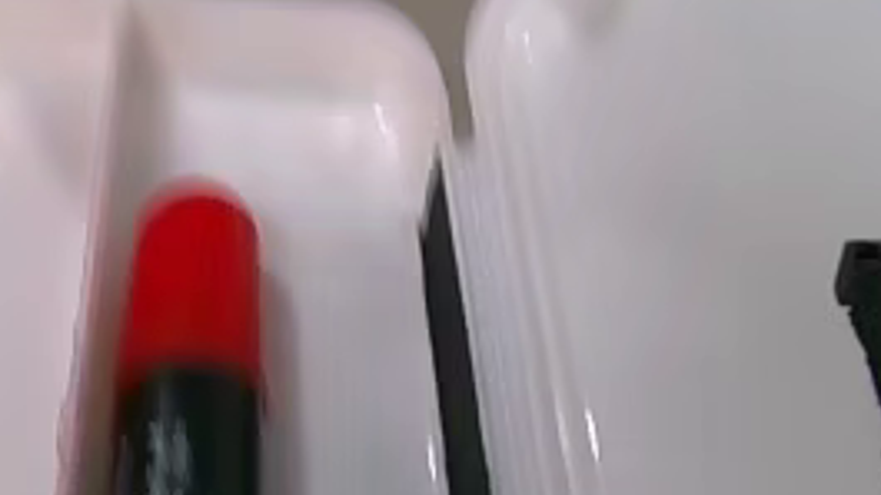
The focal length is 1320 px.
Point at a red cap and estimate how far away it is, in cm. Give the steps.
Pixel: (194, 313)
Endpoints: (131, 289), (257, 285)
Size in the image = √((257 - 131)² + (289 - 285)²) = 126 px
Real size ≈ 1.7 cm
Depth = focal length · real size / size in the image = 1320 · 1.7 / 126 = 17.8 cm
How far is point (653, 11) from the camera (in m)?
0.182
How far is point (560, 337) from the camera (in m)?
0.165
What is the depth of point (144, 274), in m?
0.178
